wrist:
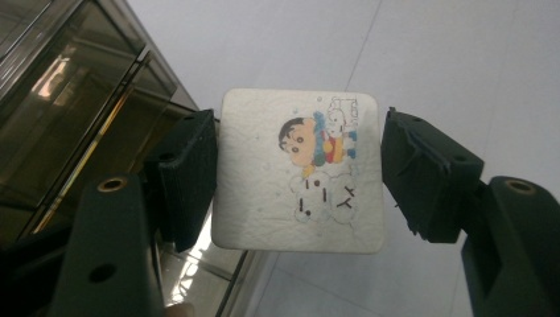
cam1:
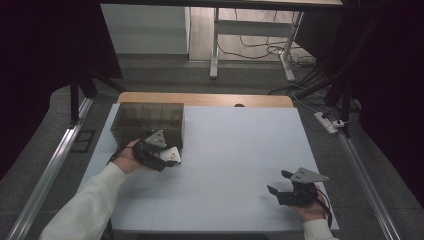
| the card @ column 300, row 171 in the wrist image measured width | 0.051 metres |
